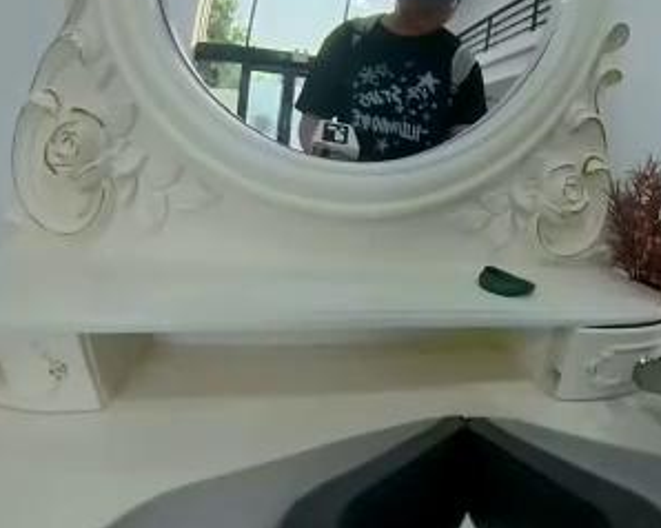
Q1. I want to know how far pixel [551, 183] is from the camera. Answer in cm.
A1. Approx. 30.2cm

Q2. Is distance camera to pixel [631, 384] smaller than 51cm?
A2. Yes

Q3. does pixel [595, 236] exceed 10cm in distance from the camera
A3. Yes

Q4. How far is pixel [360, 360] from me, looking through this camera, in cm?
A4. Approx. 33.1cm

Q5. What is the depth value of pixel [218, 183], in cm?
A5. Approx. 30.5cm

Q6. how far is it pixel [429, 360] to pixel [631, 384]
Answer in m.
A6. Approx. 0.213m

